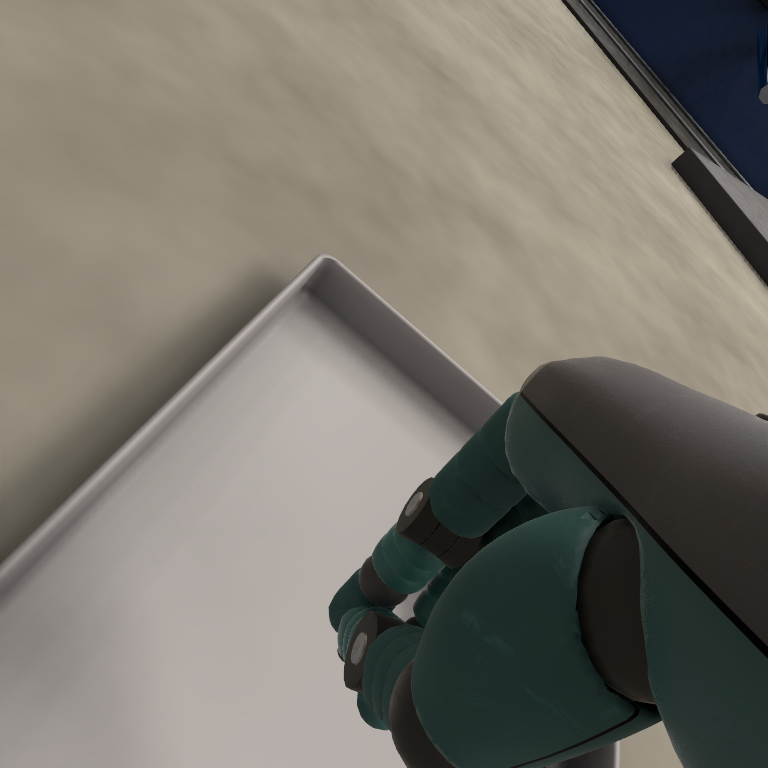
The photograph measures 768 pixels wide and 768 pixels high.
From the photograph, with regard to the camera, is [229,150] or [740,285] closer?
[229,150]

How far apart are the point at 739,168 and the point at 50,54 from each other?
6.929 ft

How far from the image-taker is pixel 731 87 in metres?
2.011

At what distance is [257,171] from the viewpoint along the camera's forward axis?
434 millimetres

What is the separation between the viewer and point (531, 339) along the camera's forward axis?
1.756ft

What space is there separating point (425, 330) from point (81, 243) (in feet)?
0.730

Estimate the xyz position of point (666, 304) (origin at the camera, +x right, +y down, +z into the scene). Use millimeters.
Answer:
(358, -101, 822)

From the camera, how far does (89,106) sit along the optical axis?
0.369 m

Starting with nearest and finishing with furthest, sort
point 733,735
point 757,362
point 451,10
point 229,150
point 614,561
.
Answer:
point 733,735 → point 614,561 → point 229,150 → point 757,362 → point 451,10

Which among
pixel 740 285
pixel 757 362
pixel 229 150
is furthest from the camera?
pixel 740 285

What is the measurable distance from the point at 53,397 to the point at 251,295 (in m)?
0.130

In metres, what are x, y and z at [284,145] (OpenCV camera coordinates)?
(-0.073, -0.175, 0.476)

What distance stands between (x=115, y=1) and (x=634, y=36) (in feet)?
7.504

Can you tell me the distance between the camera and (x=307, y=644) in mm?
254

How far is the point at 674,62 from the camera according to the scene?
2.144 m

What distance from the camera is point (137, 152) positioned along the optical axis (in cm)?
37.1

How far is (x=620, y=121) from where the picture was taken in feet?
4.587

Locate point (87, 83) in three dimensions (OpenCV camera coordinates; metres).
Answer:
(-0.174, -0.176, 0.380)

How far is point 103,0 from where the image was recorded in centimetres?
44.2

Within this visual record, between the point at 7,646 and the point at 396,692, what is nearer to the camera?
the point at 396,692

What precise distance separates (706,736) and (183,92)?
46.9 cm

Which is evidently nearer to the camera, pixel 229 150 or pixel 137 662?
pixel 137 662

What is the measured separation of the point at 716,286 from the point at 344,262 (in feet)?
2.734
